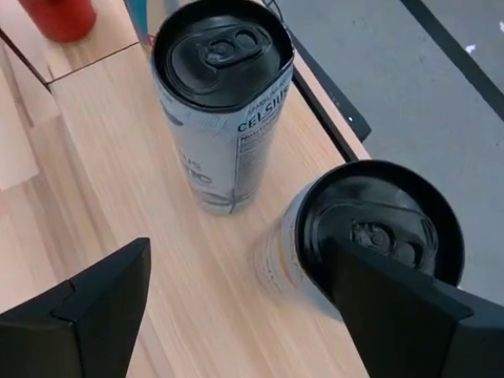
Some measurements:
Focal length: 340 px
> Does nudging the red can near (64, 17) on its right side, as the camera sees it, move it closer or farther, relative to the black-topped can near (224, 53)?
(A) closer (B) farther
B
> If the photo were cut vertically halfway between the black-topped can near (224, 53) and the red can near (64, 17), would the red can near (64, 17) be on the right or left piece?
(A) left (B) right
A
